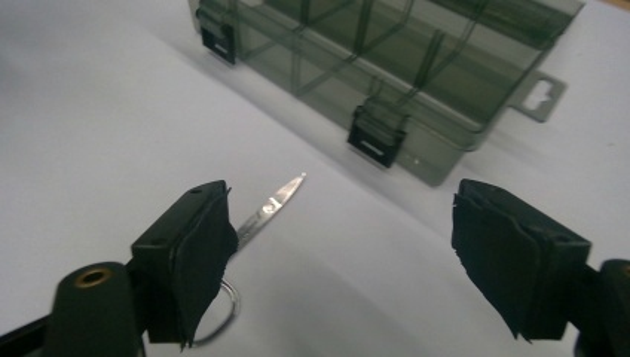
**Question:** Do you have the blade in sight? Return a boolean.
**Answer:** True

**Question:** Give me the range from the camera to the box @ 401,67.
**Answer:** About 20.6 centimeters

**Question:** Can you tell how far the spot at 306,75 is from the camera?
**Answer:** About 17.2 centimeters

**Question:** For this image, determine the depth of the spot at 495,30.
**Answer:** About 21.5 centimeters

